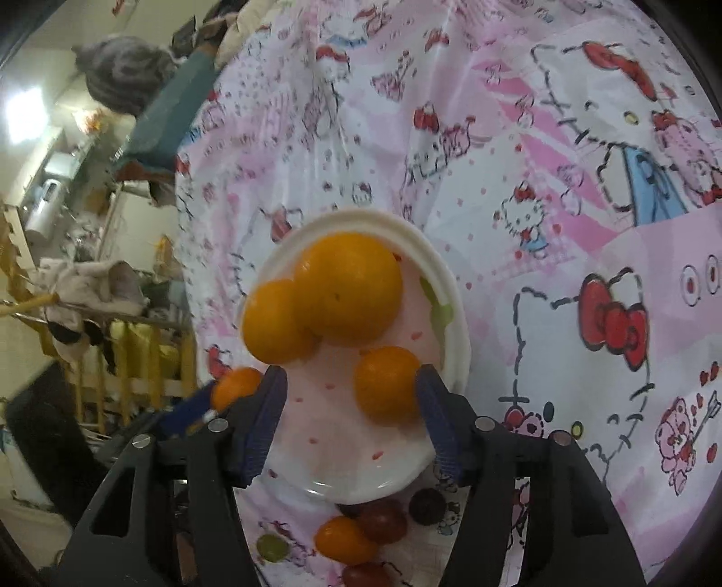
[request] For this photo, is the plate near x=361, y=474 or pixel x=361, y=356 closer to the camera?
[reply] the plate near x=361, y=474
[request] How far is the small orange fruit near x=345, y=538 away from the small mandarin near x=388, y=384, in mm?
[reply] 116 mm
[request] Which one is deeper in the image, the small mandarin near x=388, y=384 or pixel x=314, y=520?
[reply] The farther one is pixel x=314, y=520.
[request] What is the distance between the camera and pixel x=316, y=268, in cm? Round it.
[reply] The depth is 15 cm.
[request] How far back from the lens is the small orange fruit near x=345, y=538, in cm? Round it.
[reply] It's about 13 cm away.
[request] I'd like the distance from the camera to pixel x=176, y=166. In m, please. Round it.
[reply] About 0.36 m from the camera.
